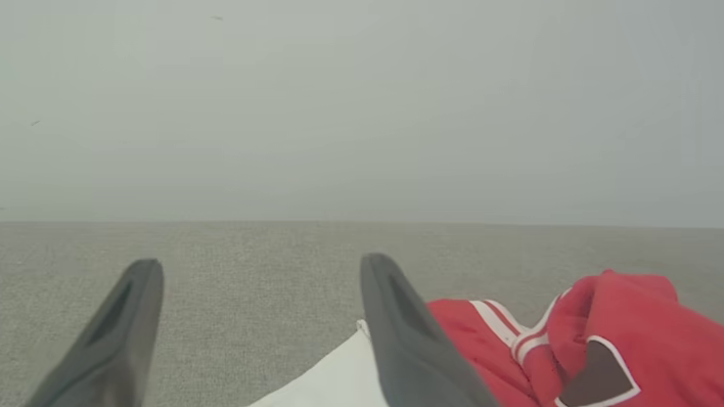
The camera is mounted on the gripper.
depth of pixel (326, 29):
55.3 centimetres
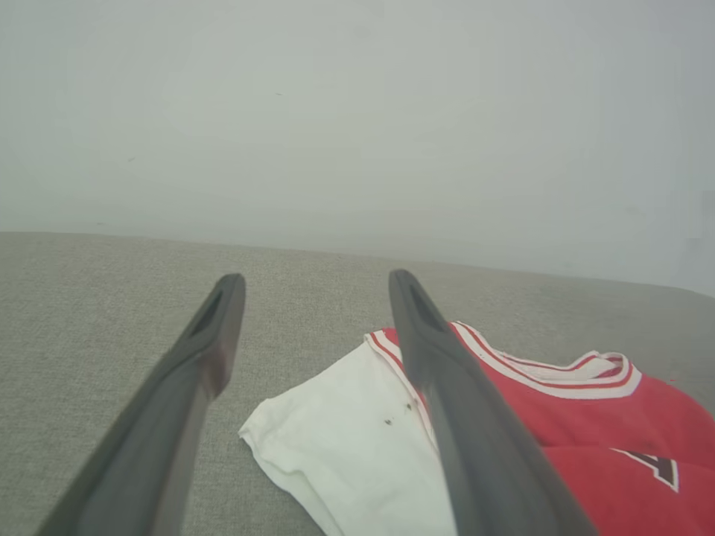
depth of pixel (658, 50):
54.1 centimetres
